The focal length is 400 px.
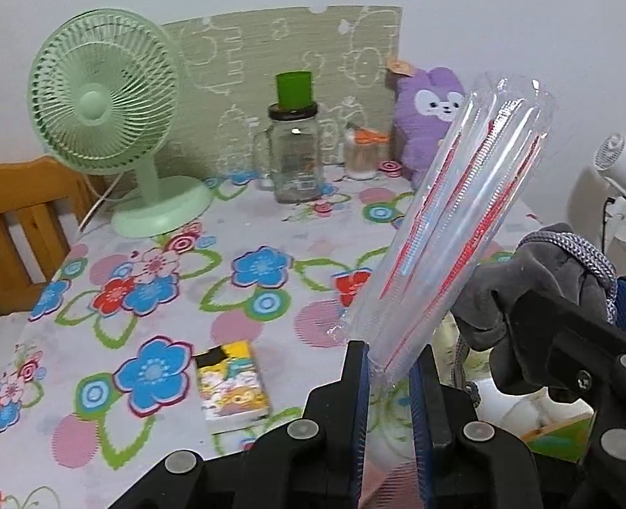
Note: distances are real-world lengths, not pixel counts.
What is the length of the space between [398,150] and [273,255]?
0.342 m

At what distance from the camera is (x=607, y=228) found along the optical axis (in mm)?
644

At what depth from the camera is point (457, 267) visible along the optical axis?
0.335 feet

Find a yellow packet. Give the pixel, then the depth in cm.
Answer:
[233, 384], 30.0 cm

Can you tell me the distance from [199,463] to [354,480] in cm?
3.1

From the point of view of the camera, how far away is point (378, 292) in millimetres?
118

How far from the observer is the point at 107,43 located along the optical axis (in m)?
0.362

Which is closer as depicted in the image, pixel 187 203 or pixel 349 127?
pixel 187 203

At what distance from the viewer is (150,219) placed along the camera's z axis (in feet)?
1.800

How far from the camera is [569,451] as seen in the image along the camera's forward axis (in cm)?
18.1

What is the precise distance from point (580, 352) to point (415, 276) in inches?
1.95

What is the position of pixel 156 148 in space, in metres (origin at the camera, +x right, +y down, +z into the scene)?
(-0.208, -0.135, 0.478)

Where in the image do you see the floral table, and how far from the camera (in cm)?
[175, 317], 40.5 cm

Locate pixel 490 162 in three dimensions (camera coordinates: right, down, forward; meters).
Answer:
(0.049, -0.026, 0.100)

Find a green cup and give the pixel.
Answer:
[294, 90]

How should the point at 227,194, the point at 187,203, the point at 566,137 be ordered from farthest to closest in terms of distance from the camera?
the point at 566,137 → the point at 227,194 → the point at 187,203

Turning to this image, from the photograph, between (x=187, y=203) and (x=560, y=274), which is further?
(x=187, y=203)

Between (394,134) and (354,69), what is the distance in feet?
0.462

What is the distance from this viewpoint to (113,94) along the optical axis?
0.394 meters

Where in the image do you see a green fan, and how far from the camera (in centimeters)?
[108,111], 40.3 centimeters

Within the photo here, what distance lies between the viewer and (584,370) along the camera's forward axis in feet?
0.228
